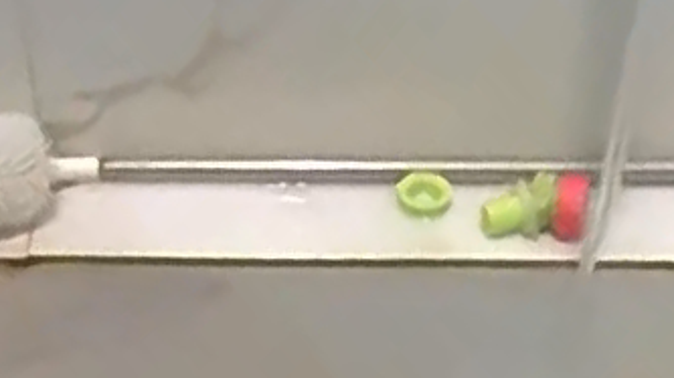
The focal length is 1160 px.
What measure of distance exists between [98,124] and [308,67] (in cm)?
15.0

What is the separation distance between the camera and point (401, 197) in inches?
30.75

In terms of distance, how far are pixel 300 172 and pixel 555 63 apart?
0.185 m

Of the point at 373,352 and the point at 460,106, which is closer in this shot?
the point at 460,106

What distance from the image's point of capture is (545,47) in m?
0.758

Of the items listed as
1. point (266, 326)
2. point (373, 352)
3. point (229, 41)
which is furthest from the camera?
point (373, 352)

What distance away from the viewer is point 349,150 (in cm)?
79.9

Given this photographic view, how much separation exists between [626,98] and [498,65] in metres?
0.089

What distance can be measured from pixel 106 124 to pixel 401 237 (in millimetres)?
214

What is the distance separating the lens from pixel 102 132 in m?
0.788

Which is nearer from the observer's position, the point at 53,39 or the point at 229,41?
the point at 229,41

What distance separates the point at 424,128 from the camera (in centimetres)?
78.9

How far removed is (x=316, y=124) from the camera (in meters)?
0.789

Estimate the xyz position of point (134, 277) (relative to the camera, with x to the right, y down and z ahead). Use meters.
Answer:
(-0.135, 0.059, 0.764)

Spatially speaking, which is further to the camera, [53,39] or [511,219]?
[53,39]

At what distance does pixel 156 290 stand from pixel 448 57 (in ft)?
0.808

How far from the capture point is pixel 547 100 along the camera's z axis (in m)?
0.775

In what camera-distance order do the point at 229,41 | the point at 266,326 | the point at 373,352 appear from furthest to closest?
the point at 373,352 > the point at 266,326 > the point at 229,41

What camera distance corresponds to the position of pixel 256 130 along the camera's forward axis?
0.792 m

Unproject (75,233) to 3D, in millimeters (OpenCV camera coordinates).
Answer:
(-179, 30, 784)

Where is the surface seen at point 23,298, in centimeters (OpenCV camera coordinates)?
(-21.4, 7.4, 77.9)

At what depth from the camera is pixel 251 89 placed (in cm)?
77.0
